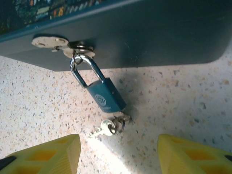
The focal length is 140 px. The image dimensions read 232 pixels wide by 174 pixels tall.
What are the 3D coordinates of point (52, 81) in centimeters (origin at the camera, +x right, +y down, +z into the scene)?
(-7.5, -0.8, 16.6)

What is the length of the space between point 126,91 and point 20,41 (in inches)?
3.12

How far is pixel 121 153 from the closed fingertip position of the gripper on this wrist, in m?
0.027

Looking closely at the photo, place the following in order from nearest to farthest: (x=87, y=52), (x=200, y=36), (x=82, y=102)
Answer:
(x=200, y=36)
(x=87, y=52)
(x=82, y=102)

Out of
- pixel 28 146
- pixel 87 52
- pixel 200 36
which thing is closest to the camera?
pixel 200 36

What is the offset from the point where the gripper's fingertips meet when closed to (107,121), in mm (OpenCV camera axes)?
(-9, -8, 22)

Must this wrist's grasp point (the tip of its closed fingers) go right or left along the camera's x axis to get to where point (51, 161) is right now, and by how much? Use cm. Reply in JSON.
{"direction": "left", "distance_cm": 3.0}

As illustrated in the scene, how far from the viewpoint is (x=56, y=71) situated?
16.1 cm

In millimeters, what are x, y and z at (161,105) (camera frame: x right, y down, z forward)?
(33, 13, 104)

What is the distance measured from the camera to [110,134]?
0.373ft

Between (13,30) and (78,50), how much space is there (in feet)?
0.110

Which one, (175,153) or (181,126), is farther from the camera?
(181,126)

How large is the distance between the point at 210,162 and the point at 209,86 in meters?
0.051

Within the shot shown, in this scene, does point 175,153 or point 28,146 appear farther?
point 28,146

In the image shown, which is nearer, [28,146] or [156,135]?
[156,135]

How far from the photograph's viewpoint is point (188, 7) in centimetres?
4.3

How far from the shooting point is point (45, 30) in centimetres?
6.3

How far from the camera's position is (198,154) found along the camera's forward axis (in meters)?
0.071

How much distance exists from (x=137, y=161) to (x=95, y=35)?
9.3cm

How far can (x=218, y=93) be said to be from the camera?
89 millimetres

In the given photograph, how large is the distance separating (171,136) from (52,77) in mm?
143

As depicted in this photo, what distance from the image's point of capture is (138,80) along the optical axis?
11.6 cm

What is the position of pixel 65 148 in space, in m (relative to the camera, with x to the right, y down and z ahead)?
(-0.026, 0.031, 0.072)

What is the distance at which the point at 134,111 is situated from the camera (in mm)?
114

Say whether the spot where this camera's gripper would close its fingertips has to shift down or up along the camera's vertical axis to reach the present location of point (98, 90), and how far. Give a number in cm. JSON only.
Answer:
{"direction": "up", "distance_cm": 3.3}

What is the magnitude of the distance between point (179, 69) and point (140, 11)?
0.224ft

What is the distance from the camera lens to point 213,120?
0.289ft
